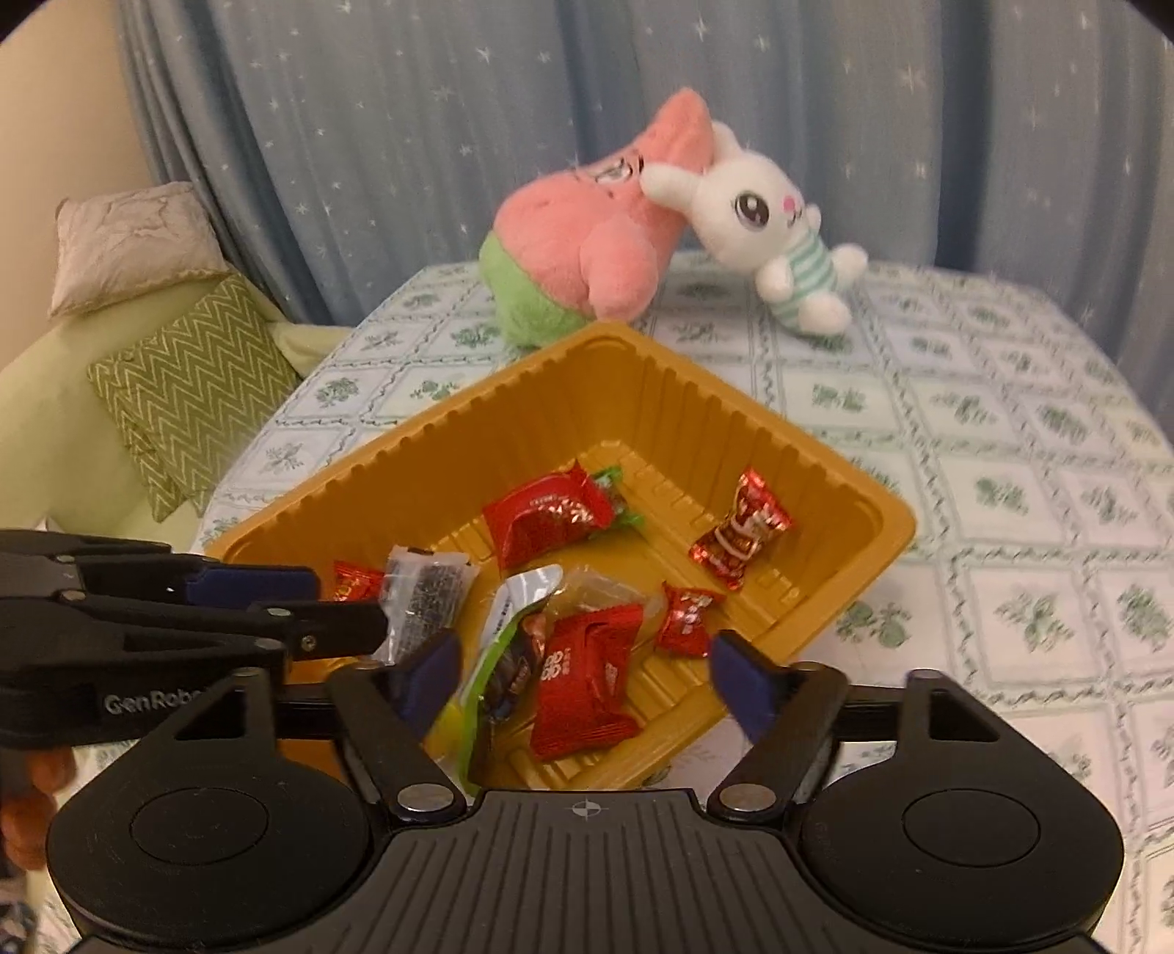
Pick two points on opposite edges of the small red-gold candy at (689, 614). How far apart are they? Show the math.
Actual size ≈ 3.0 cm
Edges: (682, 653), (694, 588)
Size in pixels = sqrt((694 - 682)^2 + (653 - 588)^2) = 66 px
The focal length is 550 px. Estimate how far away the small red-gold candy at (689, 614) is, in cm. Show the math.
Depth = focal length * actual size / size in pixels = 550 * 3.0 / 66 = 25.0 cm
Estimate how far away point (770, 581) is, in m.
0.258
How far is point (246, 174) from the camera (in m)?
0.878
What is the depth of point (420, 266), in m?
0.929
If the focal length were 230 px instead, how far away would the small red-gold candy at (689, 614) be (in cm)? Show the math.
Depth = focal length * actual size / size in pixels = 230 * 3.0 / 66 = 10.5 cm
